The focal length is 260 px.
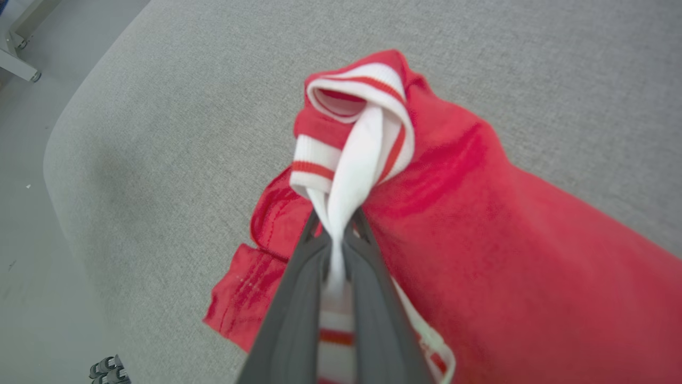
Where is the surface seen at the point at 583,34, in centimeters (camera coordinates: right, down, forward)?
(14.4, -9.1, 14.5)

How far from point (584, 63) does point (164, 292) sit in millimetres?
297

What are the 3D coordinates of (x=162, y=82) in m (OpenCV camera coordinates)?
(-0.170, -0.102, 0.247)

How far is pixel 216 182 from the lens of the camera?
0.602ft

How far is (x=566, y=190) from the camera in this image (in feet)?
0.388

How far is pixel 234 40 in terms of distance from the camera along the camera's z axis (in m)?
0.232

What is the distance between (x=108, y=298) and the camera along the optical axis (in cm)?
19.8

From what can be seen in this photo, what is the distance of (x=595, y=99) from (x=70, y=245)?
0.414 m

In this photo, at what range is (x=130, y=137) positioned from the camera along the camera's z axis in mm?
239

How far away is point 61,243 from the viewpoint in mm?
242

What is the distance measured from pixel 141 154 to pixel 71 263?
0.405 feet

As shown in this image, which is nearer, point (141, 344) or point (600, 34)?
point (600, 34)

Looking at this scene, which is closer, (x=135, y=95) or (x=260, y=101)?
(x=260, y=101)

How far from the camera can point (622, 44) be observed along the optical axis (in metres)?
0.137

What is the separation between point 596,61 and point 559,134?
0.054 metres

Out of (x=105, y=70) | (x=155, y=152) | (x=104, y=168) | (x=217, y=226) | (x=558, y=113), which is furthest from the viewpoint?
(x=105, y=70)

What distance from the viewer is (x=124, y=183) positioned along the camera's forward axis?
0.223 m

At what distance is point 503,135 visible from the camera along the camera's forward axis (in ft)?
0.445

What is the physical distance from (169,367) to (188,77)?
0.754 ft

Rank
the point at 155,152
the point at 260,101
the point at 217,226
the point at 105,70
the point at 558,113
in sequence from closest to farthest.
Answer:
the point at 558,113 → the point at 217,226 → the point at 260,101 → the point at 155,152 → the point at 105,70

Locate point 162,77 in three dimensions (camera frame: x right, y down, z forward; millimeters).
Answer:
(-172, -108, 249)

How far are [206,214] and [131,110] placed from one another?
0.532ft

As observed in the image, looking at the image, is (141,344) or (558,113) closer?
(558,113)
